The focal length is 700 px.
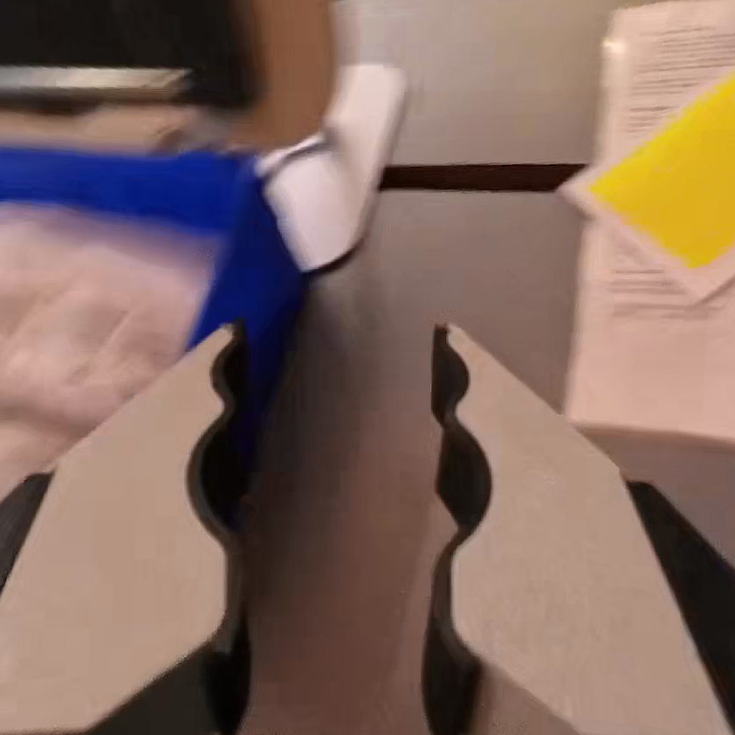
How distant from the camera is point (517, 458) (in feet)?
0.316

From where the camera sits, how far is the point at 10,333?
343mm

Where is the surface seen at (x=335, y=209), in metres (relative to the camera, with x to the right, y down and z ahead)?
(-0.021, -0.099, 0.446)

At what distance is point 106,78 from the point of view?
312mm

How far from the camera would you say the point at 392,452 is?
0.366 meters

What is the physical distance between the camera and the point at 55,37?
1.030ft

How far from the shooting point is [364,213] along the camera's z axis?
17.22 inches

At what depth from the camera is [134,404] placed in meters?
0.106

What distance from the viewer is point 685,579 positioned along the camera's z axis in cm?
7.9

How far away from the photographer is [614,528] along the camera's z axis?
0.085 metres

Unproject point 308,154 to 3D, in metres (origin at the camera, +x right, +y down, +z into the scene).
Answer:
(-0.040, -0.141, 0.474)
